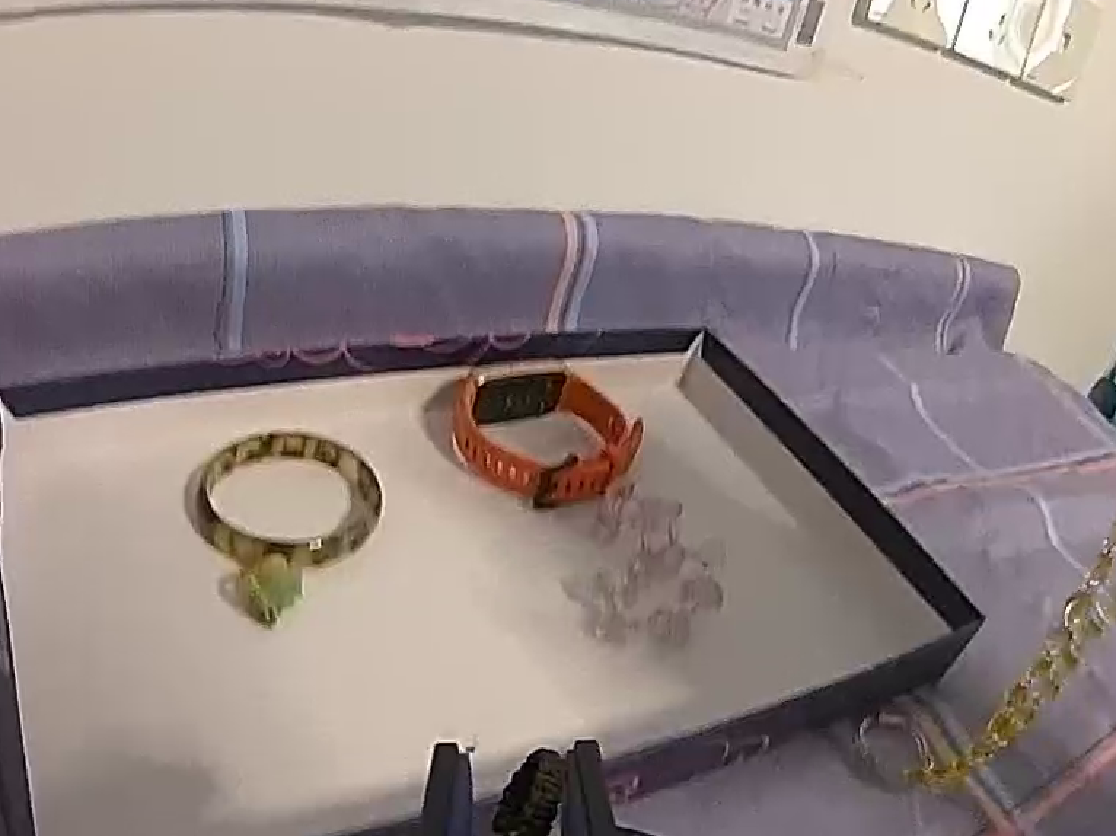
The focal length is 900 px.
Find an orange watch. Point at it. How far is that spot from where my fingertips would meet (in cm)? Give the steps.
Where the fingertips would meet: at (506, 779), depth ~ 13.1 cm
Orange watch: at (531, 391), depth ~ 34.8 cm
Forward = object depth - fingertip depth = 34.8 - 13.1 = 21.7 cm
Right of the fingertips ~ 0.9 cm
Down from the fingertips ~ -9.6 cm
Straight-line distance = sqrt(forward**2 + right**2 + down**2) = sqrt(21.7**2 + 0.9**2 + (-9.6)**2) = 23.7 cm
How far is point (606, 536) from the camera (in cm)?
31.5
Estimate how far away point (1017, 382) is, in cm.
51.1
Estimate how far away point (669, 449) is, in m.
0.36
